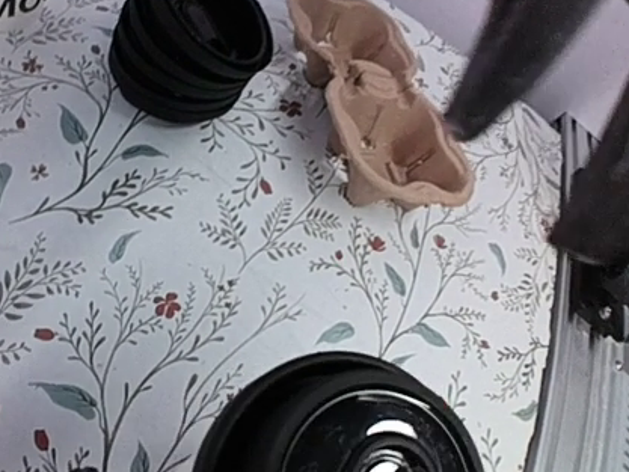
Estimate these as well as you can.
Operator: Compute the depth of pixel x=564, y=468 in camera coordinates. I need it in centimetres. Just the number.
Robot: 30.5
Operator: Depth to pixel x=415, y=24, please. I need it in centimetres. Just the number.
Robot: 53.0
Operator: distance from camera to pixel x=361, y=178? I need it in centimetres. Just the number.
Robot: 31.0
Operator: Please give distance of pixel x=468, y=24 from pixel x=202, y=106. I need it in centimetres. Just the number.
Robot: 42.6
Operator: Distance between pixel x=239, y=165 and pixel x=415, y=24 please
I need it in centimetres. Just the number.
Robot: 32.9
